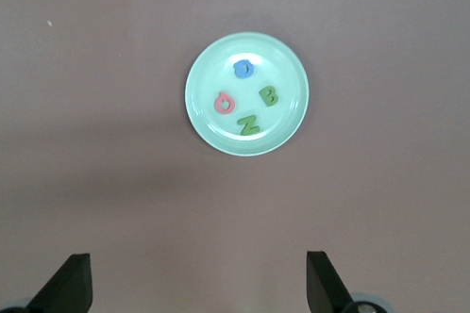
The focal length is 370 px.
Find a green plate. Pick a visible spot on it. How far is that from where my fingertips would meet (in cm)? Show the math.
Where the fingertips would meet: at (198, 258), depth ≈ 16.4 cm
Green plate: at (246, 87), depth ≈ 60.2 cm
Forward = object depth − fingertip depth = 60.2 − 16.4 = 43.8 cm
Right of the fingertips ≈ 5.0 cm
Down from the fingertips ≈ -12.3 cm
Distance = √(forward² + right² + down²) = √(43.8² + 5.0² + (-12.3)²) = 45.8 cm
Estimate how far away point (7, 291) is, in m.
0.66
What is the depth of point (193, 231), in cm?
64.8
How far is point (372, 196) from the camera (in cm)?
64.3
